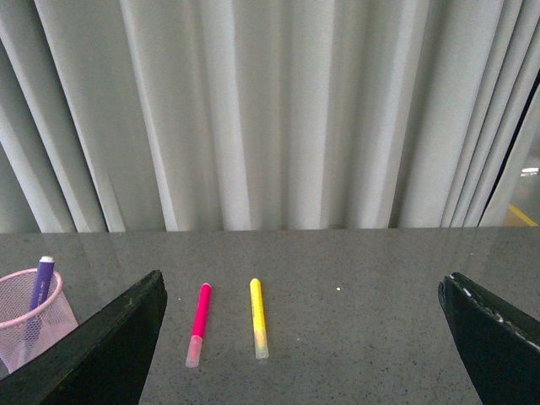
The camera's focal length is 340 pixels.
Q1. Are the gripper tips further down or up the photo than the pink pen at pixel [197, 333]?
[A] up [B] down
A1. [A] up

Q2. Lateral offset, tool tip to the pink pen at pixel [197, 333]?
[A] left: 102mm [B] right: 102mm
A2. [A] left: 102mm

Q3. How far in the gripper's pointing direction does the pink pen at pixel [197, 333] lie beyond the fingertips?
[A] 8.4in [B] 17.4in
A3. [A] 8.4in

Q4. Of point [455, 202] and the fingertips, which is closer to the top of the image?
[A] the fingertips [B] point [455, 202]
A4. [B] point [455, 202]

